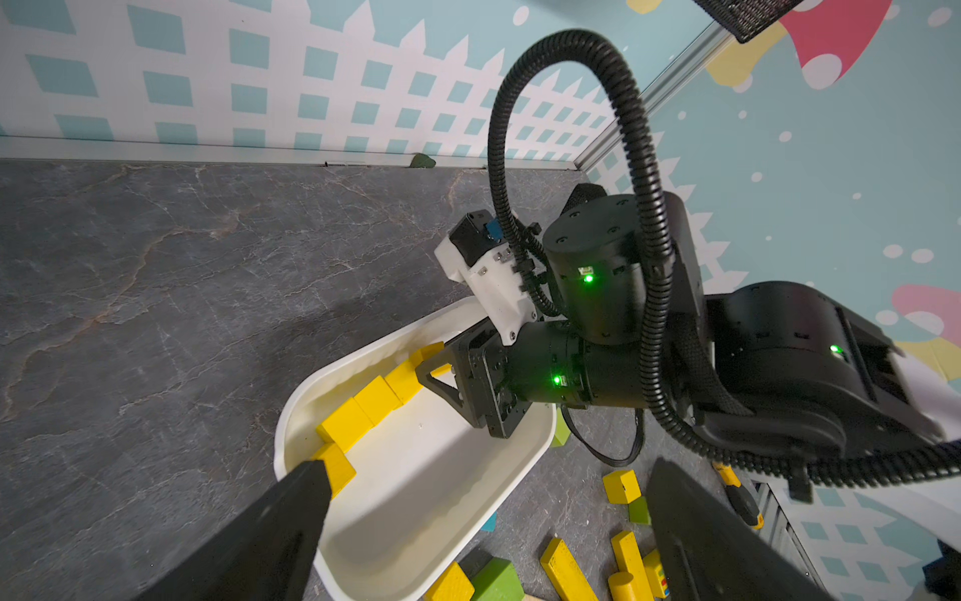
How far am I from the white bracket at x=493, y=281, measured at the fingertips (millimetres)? 159 mm.
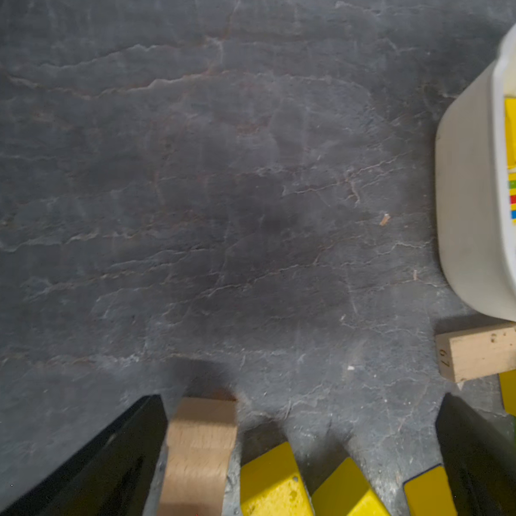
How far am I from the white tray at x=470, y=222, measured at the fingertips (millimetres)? 127 mm.
